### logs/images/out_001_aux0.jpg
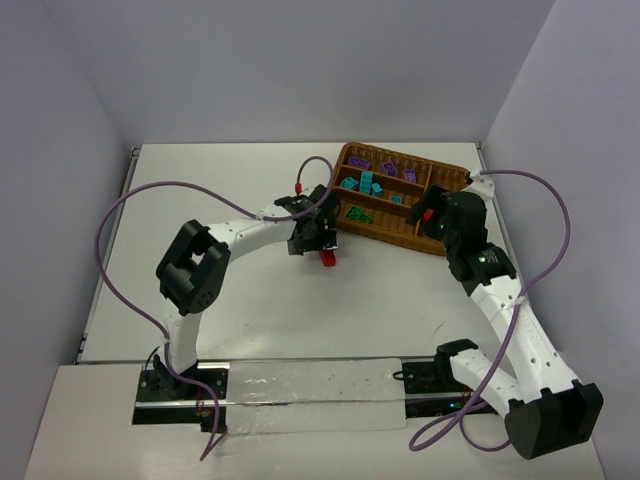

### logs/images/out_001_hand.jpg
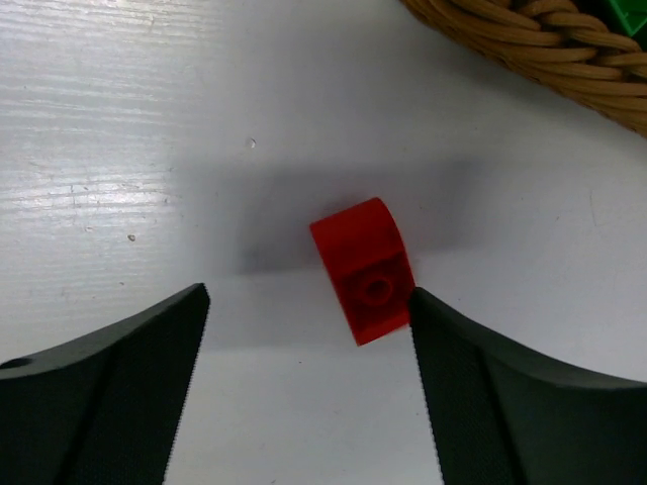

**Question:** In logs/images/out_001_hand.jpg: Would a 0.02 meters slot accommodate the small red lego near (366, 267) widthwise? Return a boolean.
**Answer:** False

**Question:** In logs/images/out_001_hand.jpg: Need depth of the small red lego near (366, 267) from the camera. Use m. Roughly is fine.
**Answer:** 0.15 meters.

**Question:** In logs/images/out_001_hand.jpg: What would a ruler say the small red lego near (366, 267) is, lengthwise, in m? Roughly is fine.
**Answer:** 0.06 meters.

